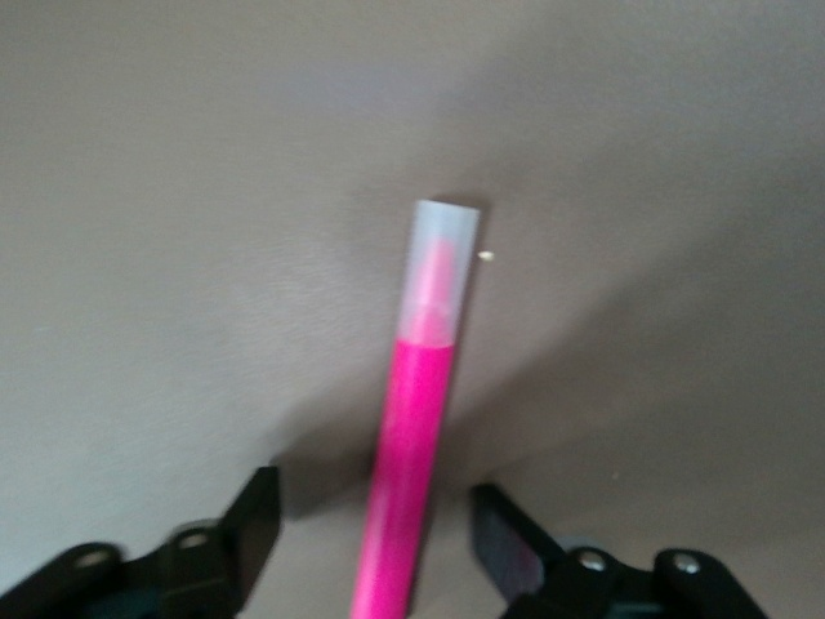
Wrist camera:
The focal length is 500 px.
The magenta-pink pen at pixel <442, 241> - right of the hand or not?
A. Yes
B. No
A
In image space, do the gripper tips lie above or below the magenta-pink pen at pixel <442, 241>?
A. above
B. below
B
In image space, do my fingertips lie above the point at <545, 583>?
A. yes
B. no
A
